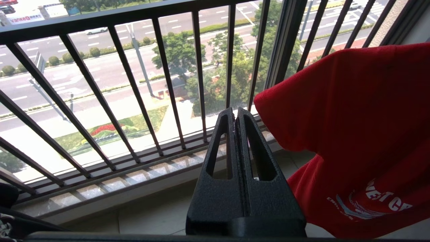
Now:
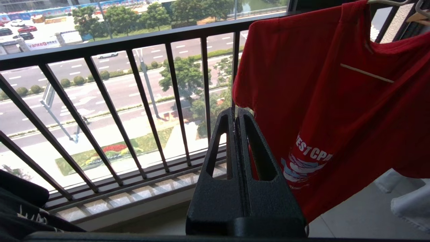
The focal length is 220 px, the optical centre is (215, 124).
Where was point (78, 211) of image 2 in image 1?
[71, 197]
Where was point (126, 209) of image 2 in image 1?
[121, 193]
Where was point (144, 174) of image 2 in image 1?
[137, 158]
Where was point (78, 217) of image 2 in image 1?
[71, 203]
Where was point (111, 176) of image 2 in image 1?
[102, 161]
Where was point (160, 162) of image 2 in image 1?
[153, 145]
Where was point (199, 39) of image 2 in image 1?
[190, 13]
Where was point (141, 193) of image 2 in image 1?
[136, 177]
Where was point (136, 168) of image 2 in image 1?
[128, 153]
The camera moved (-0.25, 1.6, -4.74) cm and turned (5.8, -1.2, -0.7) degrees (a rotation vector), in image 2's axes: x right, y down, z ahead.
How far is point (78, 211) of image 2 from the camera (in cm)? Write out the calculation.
Match in image 1: (71, 197)
Lens distortion: small
With the camera's turn undone = (71, 197) rotated by (-5.8, 1.2, 0.7) degrees = (71, 220)
Parallax in y = 220 - 211 = 9 px, too small to triangulate
Depth by eye ≈ 108.6 cm
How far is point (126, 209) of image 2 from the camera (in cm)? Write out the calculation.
Match in image 1: (121, 193)
Lens distortion: small
With the camera's turn undone = (121, 193) rotated by (-5.8, 1.2, 0.7) degrees = (122, 216)
Parallax in y = 216 - 209 = 7 px, too small to triangulate
Depth by eye ≈ 115.3 cm
